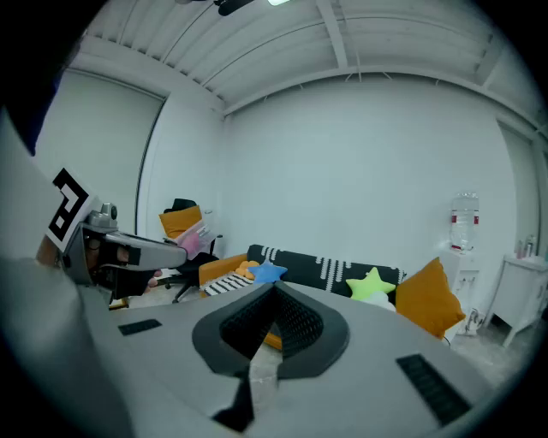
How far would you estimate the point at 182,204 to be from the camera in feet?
4.528

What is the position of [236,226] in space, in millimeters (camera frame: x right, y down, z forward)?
(-502, 104, 1670)

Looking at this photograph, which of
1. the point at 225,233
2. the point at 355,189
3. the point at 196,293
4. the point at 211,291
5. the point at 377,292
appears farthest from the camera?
the point at 225,233

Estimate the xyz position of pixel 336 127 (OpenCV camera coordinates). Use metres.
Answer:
(0.638, -0.953, 1.110)

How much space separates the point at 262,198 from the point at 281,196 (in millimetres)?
243

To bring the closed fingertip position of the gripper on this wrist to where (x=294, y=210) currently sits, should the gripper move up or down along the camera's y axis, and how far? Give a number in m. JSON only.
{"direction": "up", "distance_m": 0.130}

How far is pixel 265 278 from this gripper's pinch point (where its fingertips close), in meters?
1.045

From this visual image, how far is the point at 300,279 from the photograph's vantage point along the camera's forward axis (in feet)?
3.640

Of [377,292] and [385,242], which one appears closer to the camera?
[377,292]

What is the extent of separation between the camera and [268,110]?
4.994 ft

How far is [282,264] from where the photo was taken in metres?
1.227

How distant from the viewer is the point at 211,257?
4.721ft

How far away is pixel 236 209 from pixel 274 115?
1.383 meters

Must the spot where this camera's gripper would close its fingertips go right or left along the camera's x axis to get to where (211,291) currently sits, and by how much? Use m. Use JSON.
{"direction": "left", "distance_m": 0.484}

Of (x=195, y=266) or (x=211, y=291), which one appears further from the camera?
(x=195, y=266)

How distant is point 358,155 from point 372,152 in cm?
13.4

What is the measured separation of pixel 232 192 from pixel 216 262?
100.9 cm

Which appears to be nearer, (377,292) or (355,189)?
(377,292)

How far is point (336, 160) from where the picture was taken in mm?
1121

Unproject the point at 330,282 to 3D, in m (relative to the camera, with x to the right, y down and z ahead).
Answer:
(0.471, 0.548, 0.988)

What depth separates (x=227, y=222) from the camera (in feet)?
5.769

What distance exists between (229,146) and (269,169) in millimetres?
958

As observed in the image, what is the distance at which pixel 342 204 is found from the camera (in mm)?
1088

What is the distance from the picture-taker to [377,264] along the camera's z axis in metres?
0.899

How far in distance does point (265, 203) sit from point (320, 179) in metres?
0.650

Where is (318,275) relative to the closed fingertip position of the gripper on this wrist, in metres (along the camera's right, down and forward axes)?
(0.388, 0.446, 0.949)

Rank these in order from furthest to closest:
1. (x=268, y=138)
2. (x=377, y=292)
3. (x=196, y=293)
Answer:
(x=268, y=138) > (x=196, y=293) > (x=377, y=292)
